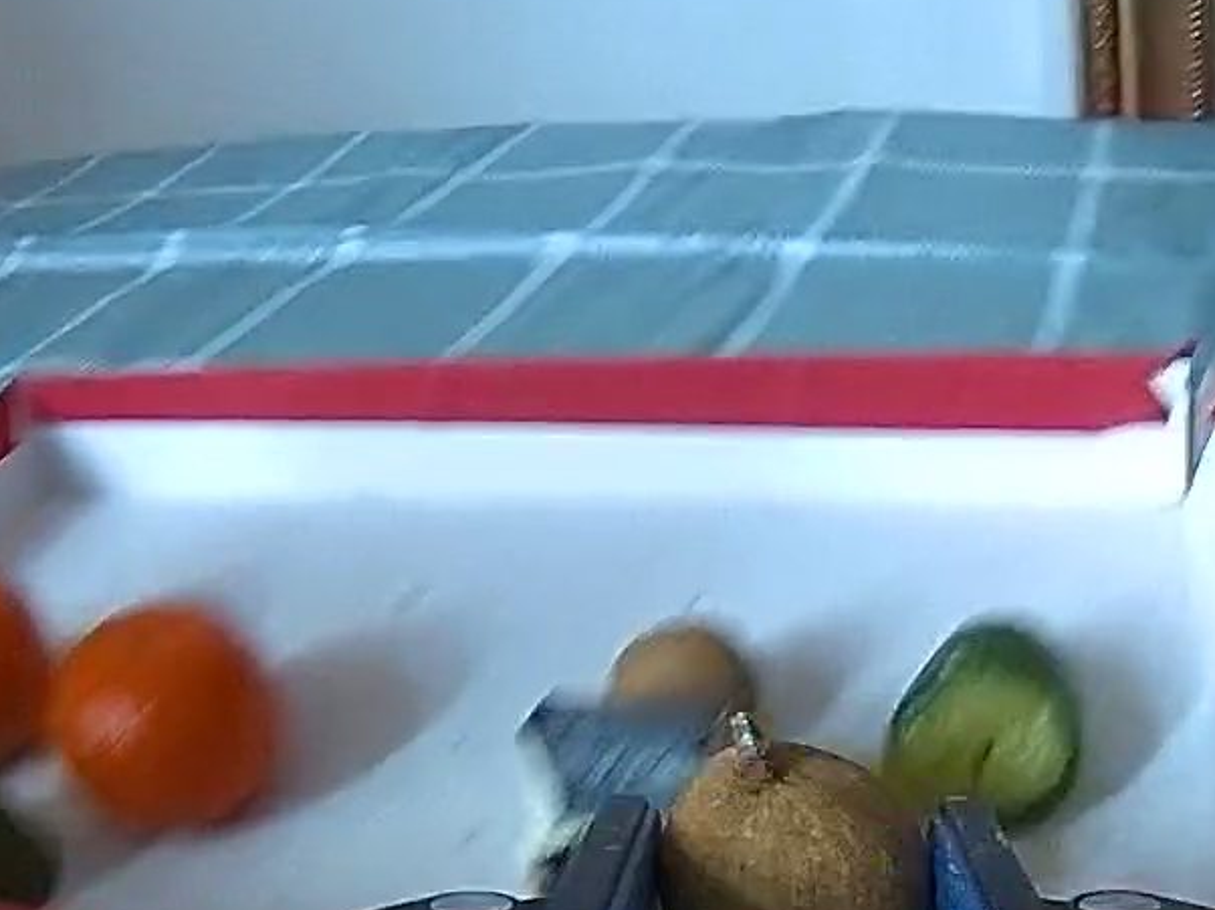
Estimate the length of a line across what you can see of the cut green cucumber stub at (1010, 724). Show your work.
True size ≈ 3.0 cm
Edge pixels: (897, 705), (1079, 737)
Size in the image = sqrt((1079 - 897)^2 + (737 - 705)^2) = 185 px
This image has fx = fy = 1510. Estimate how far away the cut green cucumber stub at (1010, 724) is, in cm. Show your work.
Distance from the camera = focal length * true size / size in the image = 1510 * 3.0 / 185 = 24.5 cm
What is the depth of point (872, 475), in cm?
33.8
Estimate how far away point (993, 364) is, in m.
0.330
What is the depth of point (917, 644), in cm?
29.2
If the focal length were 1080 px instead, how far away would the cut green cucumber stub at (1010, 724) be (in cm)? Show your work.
Distance from the camera = focal length * true size / size in the image = 1080 * 3.0 / 185 = 17.5 cm
